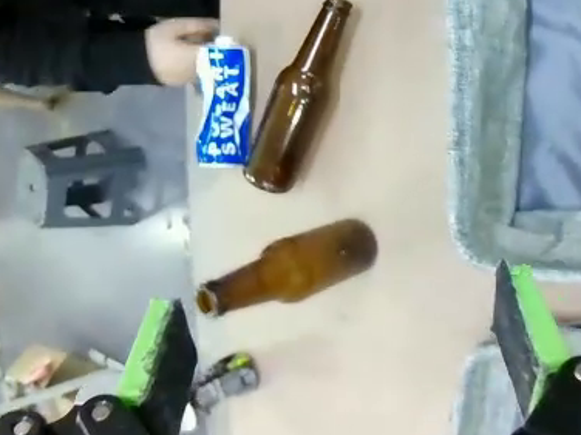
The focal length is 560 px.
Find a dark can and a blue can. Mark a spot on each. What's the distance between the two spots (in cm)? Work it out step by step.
Dark can: pixel (226, 383), depth: about 58.1 cm
Blue can: pixel (221, 104), depth: about 56.7 cm
Gap across the image: about 30.7 cm
Depth gap = 58.1 - 56.7 = 1.4 cm
Total distance = sqrt(gap across the image^2 + depth gap^2) = sqrt(30.7^2 + 1.4^2) = 30.7 cm
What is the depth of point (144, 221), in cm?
216.3
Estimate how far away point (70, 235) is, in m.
2.531
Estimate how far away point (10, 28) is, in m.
0.591
